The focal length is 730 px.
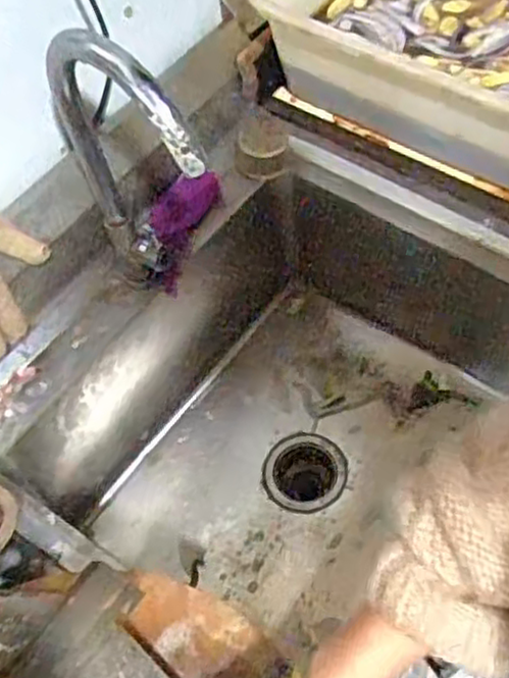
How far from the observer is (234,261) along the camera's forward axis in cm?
97.5

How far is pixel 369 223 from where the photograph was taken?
891 mm

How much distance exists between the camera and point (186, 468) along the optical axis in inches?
39.01

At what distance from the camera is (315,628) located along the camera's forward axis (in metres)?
0.873

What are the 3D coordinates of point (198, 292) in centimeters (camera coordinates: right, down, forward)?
(-7.0, -5.9, 96.1)

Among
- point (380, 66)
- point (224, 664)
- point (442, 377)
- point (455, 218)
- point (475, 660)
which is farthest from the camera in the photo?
point (442, 377)

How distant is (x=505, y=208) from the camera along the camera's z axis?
820mm

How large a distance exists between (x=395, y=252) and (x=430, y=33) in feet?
0.899

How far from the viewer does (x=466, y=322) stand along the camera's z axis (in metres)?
0.946

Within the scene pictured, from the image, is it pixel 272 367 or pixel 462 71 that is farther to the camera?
pixel 272 367

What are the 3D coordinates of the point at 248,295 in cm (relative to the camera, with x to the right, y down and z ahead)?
(-0.6, -5.9, 100.4)

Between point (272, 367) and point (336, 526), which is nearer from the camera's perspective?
point (336, 526)

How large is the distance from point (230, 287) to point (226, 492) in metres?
0.274

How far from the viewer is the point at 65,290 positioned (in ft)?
2.735

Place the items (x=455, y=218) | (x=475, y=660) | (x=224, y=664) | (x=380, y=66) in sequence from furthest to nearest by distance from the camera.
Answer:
(x=455, y=218) → (x=380, y=66) → (x=224, y=664) → (x=475, y=660)

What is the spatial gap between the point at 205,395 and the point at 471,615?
0.659 metres

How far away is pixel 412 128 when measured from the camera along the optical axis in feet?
2.694

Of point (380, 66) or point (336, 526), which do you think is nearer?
point (380, 66)

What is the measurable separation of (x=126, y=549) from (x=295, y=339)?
359 mm

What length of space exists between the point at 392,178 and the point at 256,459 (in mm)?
412

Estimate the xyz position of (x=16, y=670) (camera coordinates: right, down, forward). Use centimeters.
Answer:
(-18.4, 25.9, 58.3)

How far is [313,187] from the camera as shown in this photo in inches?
36.47

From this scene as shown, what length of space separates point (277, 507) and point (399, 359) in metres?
0.271
